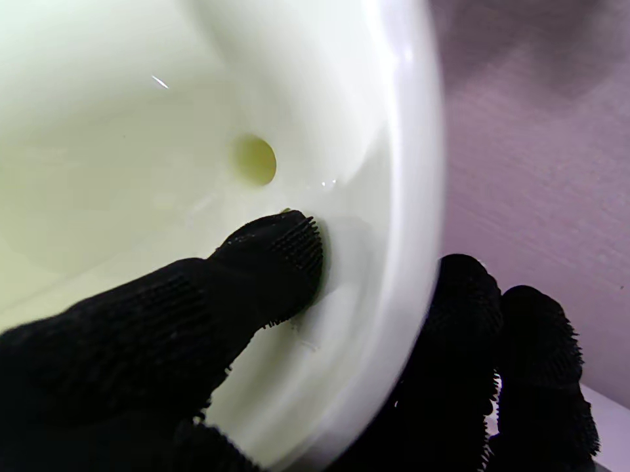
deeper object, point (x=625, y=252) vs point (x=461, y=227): point (x=461, y=227)
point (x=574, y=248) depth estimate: 19.4 centimetres
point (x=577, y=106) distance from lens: 12.4 centimetres
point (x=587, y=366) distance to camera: 34.7 centimetres
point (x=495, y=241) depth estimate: 23.5 centimetres
